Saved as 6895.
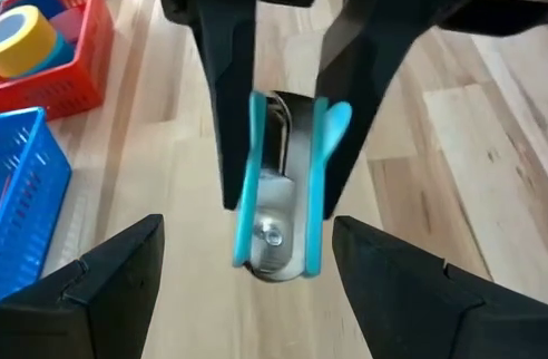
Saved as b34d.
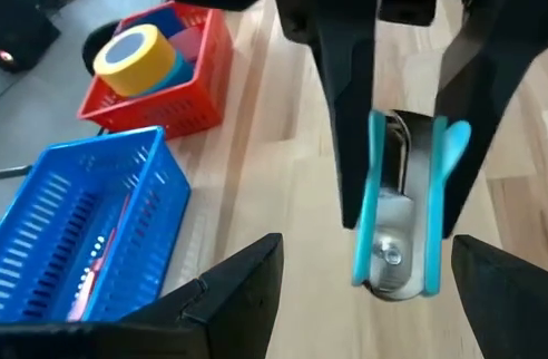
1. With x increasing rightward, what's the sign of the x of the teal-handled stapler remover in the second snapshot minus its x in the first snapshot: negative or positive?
Positive
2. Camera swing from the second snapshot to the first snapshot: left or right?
Right
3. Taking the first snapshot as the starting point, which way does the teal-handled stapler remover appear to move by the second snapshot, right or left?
Right
